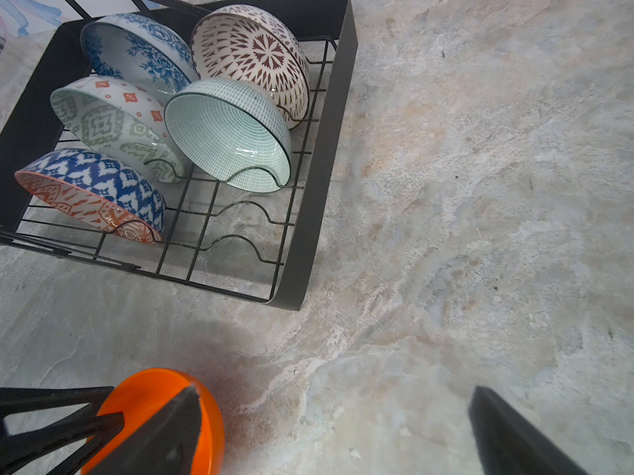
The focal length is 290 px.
Query: Alignment check: must the plain orange bowl at column 148, row 393 move left or right in the picture to be in line with the fixed gripper? Return JSON.
Result: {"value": "right"}
Query: To head to the plain orange bowl at column 148, row 393, should the dish rack at column 330, row 160 move down or up in the image? Return JSON.
Result: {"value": "down"}
Query: Which horizontal direction does the plain orange bowl at column 148, row 393 take toward the dish rack at column 330, row 160 in this image, right or left? Return JSON.
Result: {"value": "right"}
